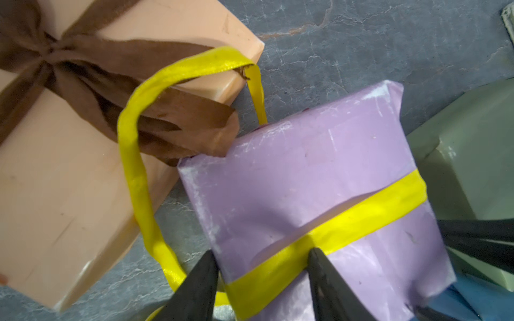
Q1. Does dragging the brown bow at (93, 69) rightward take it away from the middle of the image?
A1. no

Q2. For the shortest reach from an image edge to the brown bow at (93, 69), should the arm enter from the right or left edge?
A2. left

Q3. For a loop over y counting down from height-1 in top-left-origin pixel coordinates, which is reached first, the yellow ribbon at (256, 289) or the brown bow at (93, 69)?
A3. the yellow ribbon

